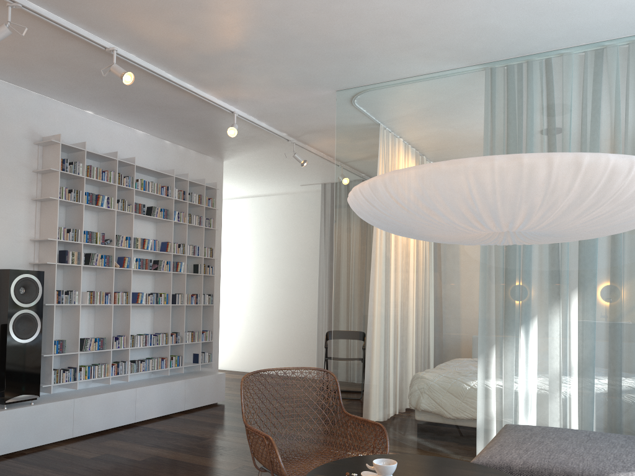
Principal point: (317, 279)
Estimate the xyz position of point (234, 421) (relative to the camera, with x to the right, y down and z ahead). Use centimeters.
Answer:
(-78, 133, 511)

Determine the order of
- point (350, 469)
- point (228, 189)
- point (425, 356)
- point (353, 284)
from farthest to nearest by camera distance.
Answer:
point (228, 189)
point (353, 284)
point (425, 356)
point (350, 469)

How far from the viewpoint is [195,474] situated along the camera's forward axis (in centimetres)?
356

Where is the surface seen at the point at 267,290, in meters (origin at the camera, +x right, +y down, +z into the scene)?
(-0.77, 0.18, 8.47)

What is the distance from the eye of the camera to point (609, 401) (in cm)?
331

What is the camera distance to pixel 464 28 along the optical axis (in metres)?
3.29

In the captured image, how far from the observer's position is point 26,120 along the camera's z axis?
4.39 meters

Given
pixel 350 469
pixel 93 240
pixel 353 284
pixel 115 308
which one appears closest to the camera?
pixel 350 469

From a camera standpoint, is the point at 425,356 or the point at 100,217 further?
the point at 100,217

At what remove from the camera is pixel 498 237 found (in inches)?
105

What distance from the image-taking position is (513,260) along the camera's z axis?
361 cm

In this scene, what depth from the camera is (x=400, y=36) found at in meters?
3.40

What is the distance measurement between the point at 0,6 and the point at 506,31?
295 cm

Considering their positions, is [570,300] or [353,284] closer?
[570,300]

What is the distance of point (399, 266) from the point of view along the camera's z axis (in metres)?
3.99

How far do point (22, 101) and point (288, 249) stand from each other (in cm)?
450

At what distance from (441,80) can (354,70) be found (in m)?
0.62

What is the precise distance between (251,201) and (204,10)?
5.59 m

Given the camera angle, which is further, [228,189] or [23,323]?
[228,189]

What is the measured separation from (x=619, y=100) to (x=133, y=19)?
2.97 m

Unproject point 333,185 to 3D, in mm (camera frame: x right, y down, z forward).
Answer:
(228, -1308, 7612)

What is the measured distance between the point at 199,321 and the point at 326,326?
217 cm

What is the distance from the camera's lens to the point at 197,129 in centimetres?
535
